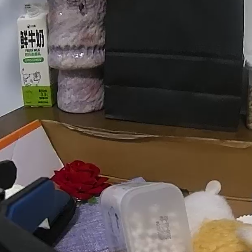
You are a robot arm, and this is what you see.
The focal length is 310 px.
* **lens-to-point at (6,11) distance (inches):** 30
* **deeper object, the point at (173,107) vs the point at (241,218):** point at (173,107)
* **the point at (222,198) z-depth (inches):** 10
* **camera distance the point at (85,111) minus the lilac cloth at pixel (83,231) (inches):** 14
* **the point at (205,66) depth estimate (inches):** 20
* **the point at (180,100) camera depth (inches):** 21
